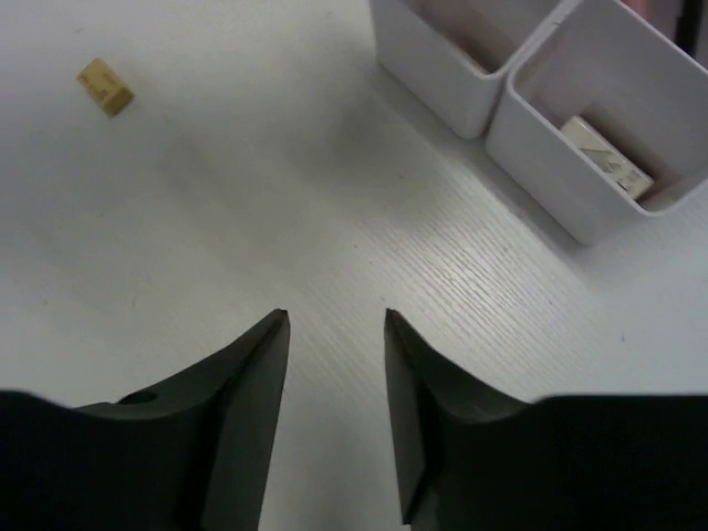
fingertip distance (the pale eraser at <579, 132>) (inches) ... 7.2
required lateral move for the tan eraser at <100, 80> ... left
axial distance tip to the tan eraser at <100, 80> (inches) ... 8.1
